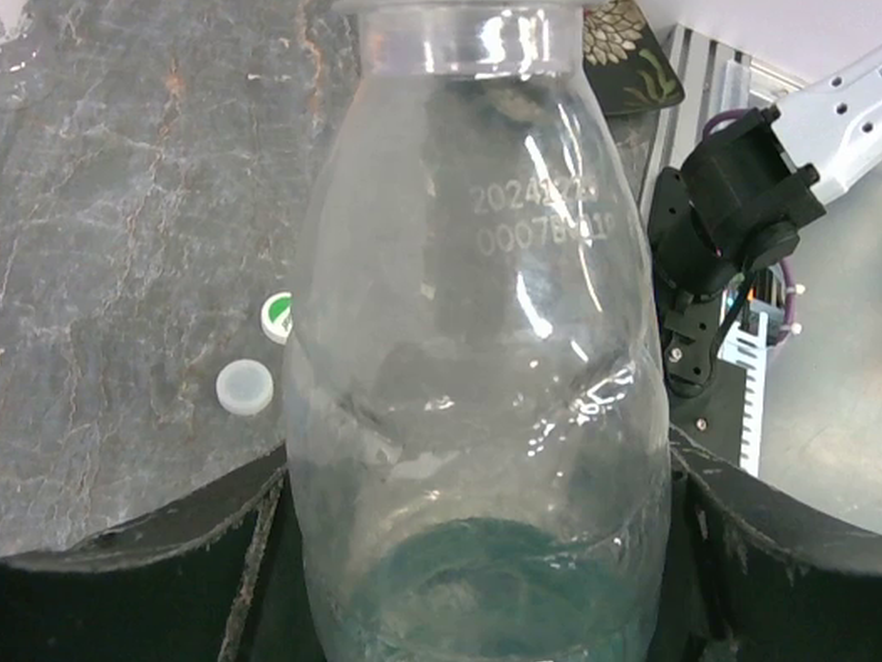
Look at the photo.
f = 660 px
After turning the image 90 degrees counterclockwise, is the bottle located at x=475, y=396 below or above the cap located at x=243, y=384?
above
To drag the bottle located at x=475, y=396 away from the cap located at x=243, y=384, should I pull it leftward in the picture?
no
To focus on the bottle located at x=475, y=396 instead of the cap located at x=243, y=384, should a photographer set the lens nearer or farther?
nearer
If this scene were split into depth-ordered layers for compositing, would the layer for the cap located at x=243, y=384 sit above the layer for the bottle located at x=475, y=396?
no
